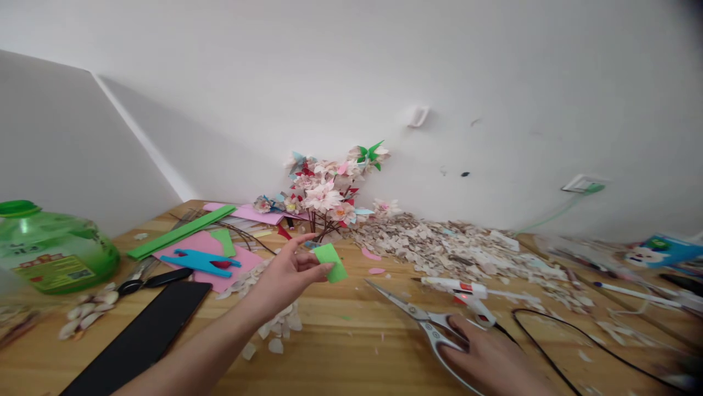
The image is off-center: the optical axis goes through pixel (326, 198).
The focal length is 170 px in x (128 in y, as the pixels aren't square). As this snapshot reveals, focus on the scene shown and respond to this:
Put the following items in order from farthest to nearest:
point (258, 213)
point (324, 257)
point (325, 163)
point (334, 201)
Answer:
point (258, 213) > point (325, 163) > point (334, 201) > point (324, 257)

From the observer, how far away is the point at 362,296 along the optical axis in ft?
1.141

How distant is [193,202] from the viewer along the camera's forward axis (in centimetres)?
58.4

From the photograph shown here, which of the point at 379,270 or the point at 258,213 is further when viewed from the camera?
the point at 258,213

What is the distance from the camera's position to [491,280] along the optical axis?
1.407ft

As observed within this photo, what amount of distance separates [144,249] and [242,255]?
0.212m

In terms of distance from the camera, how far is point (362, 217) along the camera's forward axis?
42.4cm

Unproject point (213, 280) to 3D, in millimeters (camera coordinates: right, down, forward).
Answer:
(-215, 209, 333)

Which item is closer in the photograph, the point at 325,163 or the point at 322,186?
the point at 322,186

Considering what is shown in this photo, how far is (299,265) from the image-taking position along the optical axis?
0.240 metres

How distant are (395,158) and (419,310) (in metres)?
0.463

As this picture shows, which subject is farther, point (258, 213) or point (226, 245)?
point (258, 213)

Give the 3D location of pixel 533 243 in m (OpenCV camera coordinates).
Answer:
(0.751, 0.219, 0.634)

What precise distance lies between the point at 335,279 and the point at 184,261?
1.076 ft

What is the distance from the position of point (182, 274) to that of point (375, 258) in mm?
422

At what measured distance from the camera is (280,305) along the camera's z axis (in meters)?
0.174

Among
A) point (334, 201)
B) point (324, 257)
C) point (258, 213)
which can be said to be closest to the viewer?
point (324, 257)

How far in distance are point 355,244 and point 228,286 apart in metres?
0.315

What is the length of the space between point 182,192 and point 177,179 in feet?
0.185

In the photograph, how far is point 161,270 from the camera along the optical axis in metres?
0.344

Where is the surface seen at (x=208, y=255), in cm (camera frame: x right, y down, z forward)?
(-24.8, 16.2, 36.7)

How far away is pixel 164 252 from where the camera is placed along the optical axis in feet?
1.240

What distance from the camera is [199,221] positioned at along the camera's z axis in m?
0.480
